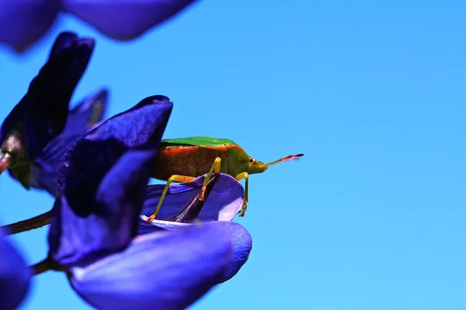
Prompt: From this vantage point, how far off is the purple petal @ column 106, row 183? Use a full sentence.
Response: Relative to the camera, the purple petal @ column 106, row 183 sits at a depth of 3.9 inches.

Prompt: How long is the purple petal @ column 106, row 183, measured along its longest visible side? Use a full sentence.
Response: Tip to tip, the purple petal @ column 106, row 183 measures about 0.6 inches.

